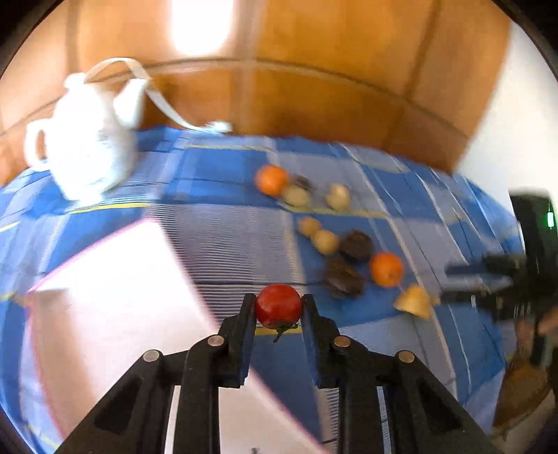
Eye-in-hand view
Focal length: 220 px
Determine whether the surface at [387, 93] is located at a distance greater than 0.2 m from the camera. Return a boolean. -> true
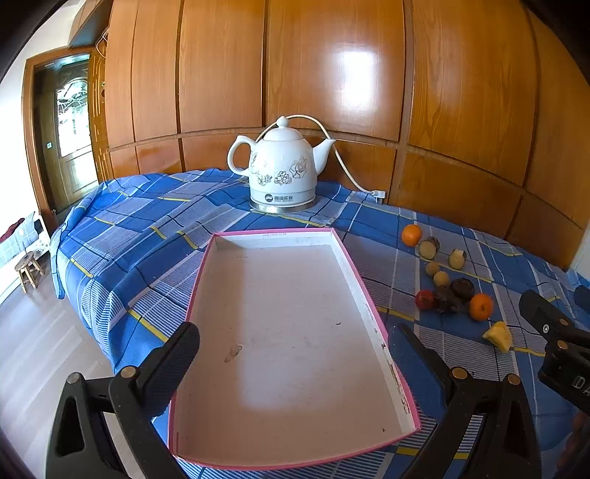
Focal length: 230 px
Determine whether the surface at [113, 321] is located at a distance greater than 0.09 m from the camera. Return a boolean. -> true
